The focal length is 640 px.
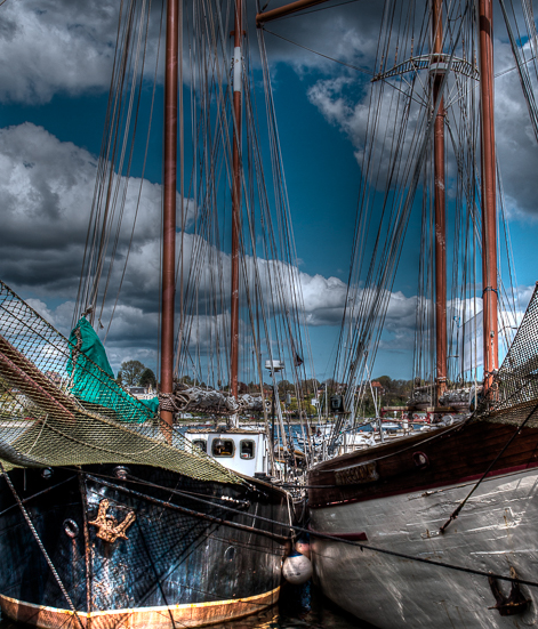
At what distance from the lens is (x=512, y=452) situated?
802 centimetres

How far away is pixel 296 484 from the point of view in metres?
16.2

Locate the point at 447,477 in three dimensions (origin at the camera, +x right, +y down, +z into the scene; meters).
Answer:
(2.44, 2.22, 8.82)

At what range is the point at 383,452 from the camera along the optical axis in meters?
10.0

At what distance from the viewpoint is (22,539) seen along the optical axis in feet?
36.0

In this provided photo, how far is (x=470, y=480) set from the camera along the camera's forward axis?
8475mm

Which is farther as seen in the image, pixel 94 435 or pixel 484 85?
pixel 484 85

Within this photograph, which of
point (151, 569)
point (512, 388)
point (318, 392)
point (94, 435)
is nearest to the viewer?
point (512, 388)

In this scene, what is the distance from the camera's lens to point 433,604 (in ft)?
31.0

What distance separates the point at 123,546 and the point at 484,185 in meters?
9.07

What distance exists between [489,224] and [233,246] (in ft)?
41.5

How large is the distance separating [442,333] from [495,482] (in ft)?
31.0

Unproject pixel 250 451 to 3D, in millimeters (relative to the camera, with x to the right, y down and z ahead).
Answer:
(-407, 3186, 15234)

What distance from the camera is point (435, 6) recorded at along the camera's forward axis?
19.7m

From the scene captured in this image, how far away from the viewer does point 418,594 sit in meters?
9.65

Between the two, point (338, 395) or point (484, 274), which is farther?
point (338, 395)

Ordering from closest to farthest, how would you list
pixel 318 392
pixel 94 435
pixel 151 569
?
1. pixel 94 435
2. pixel 151 569
3. pixel 318 392

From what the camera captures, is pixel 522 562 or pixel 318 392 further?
pixel 318 392

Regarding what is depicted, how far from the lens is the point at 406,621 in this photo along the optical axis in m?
10.2

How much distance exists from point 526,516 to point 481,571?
3.57ft

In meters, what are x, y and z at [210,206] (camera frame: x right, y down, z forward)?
(-1.85, -3.50, 20.63)

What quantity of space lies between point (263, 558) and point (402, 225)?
902 cm

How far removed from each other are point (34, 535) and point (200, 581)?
285cm
